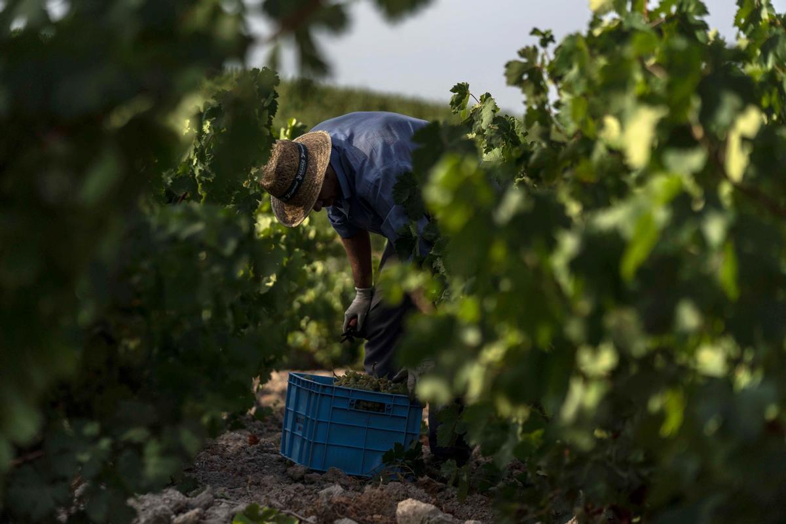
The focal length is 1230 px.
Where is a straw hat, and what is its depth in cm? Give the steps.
Pixel: (296, 175)
Edges: (280, 223), (314, 131)
Apparent size = sqrt((314 - 280)**2 + (223 - 131)**2) = 98 px
Real size ~ 35.9 cm
Depth = focal length * real size / apparent size = 1230 * 35.9 / 98 = 450.6 cm
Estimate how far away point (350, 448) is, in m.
4.357
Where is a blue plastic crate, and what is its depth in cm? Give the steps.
Pixel: (343, 425)
Edges: (283, 420), (419, 430)
Apparent size = sqrt((419 - 283)**2 + (430 - 420)**2) = 136 px
Real size ~ 48.2 cm
Depth = focal length * real size / apparent size = 1230 * 48.2 / 136 = 435.9 cm
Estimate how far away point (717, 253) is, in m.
2.558
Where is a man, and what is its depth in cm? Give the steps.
Pixel: (356, 211)
Edges: (327, 121), (436, 456)
Apparent size = sqrt((436 - 327)**2 + (456 - 121)**2) = 352 px
Real size ~ 132.5 cm
Depth = focal length * real size / apparent size = 1230 * 132.5 / 352 = 463.0 cm
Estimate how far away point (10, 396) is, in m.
2.528
